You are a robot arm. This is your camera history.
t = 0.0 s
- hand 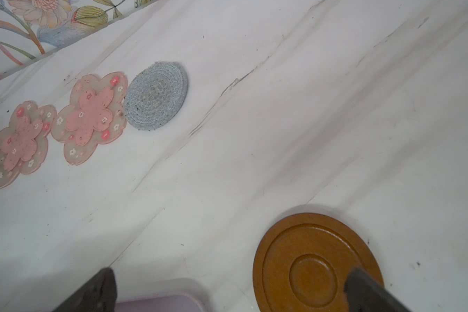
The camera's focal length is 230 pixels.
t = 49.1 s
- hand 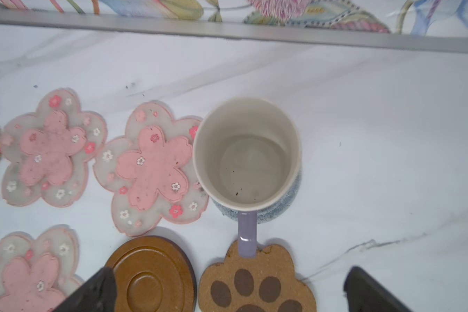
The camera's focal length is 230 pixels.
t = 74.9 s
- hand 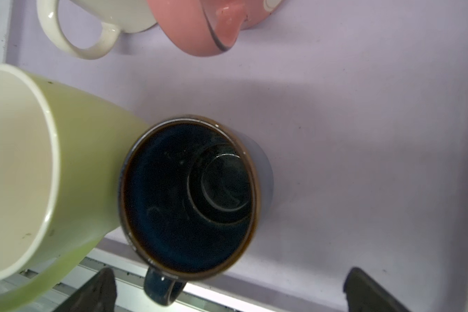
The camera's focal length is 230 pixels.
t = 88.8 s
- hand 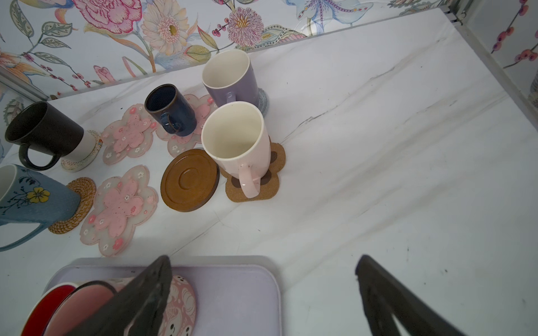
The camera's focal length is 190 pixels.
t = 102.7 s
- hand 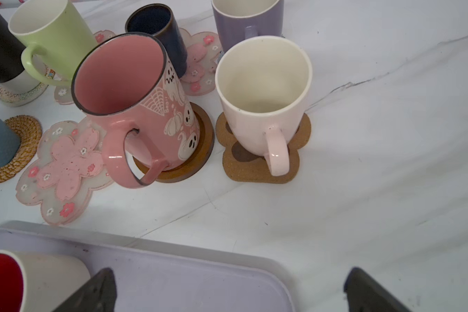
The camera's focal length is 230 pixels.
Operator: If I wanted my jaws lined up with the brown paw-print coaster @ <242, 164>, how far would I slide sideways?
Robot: Right by 0.02 m
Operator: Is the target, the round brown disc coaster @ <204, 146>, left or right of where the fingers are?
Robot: Left
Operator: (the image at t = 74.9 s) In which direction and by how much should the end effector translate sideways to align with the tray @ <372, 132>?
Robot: Right by 0.09 m
